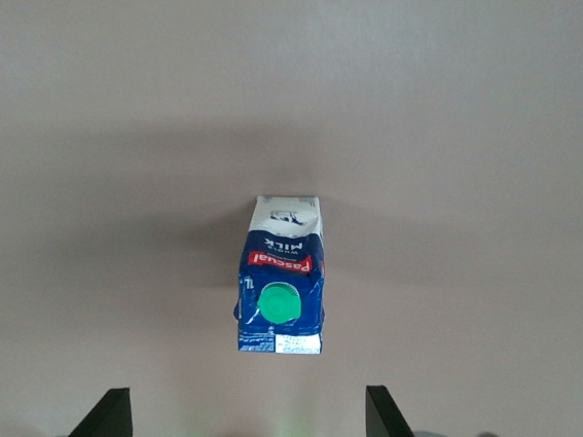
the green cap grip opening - 3 centimeters.
